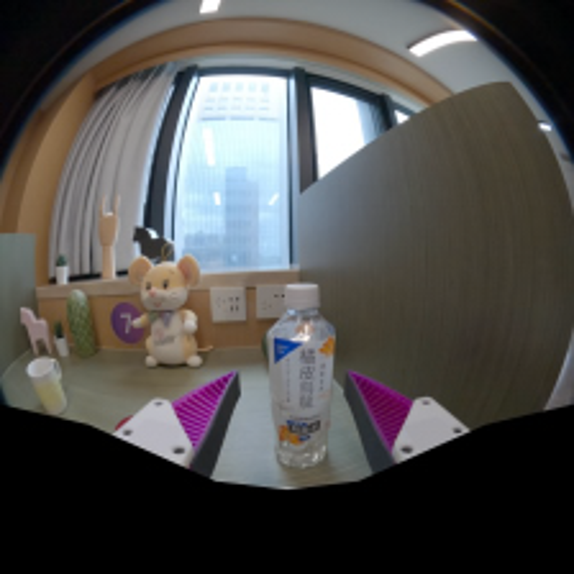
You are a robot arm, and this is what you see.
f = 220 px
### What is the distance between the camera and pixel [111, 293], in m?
Around 0.537 metres.

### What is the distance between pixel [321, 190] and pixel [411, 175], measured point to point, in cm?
Roughly 26.4 centimetres.

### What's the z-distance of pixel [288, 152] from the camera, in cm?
Looks like 117.6 centimetres.

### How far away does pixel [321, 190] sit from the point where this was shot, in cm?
It's roughly 46.3 centimetres from the lens.

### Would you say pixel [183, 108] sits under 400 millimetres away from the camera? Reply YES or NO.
NO

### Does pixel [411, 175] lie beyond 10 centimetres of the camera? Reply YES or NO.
YES

